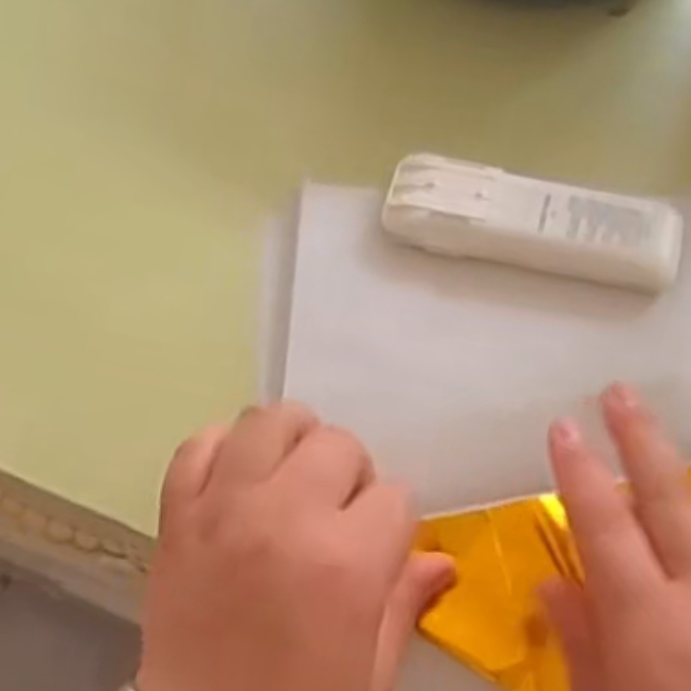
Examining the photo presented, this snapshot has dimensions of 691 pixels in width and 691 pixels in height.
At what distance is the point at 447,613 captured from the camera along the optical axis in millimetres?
388

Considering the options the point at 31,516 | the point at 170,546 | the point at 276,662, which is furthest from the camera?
the point at 31,516

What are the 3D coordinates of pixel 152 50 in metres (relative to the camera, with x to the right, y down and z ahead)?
(-0.095, -0.147, 0.538)

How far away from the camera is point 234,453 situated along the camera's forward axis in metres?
0.356

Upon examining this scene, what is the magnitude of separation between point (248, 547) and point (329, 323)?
5.35 inches

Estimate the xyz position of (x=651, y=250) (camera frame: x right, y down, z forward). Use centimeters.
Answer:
(13.1, -4.0, 44.6)

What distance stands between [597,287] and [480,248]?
5.2cm

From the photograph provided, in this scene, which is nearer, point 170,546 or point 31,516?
point 170,546

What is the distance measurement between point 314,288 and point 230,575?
153mm

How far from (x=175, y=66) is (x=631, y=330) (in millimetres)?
262

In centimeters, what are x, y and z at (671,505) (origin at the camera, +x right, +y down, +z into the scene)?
(10.4, 5.1, 33.5)

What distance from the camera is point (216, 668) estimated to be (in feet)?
1.049

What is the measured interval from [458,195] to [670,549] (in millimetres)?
190

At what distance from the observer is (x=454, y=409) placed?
1.395 ft

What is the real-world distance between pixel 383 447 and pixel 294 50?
22.6cm

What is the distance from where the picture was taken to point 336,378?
16.93 inches

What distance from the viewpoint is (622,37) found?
0.532 meters

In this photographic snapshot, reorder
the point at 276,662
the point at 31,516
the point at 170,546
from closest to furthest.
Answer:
the point at 276,662, the point at 170,546, the point at 31,516

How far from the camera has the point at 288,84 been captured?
0.533 m

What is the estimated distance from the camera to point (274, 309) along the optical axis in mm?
458

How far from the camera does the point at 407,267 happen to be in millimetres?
447

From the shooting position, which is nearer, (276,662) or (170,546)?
(276,662)
